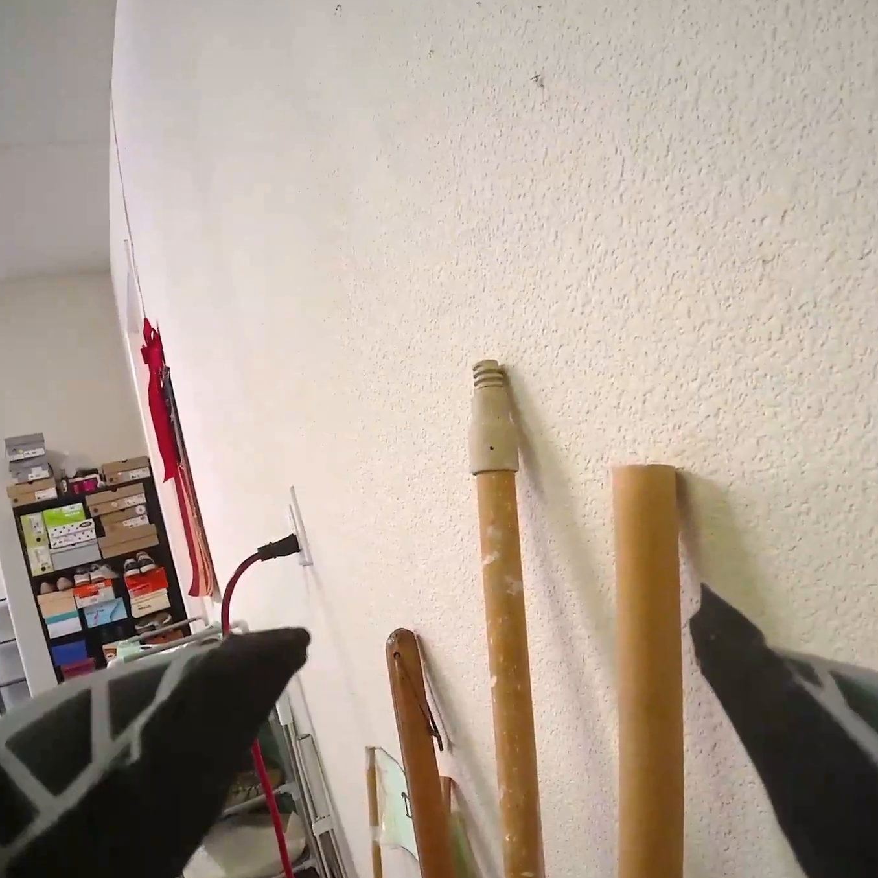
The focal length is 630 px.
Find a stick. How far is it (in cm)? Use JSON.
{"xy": [643, 490], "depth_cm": 28.4}
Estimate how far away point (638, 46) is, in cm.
26.6
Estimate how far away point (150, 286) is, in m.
1.942
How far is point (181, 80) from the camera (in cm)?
109.4
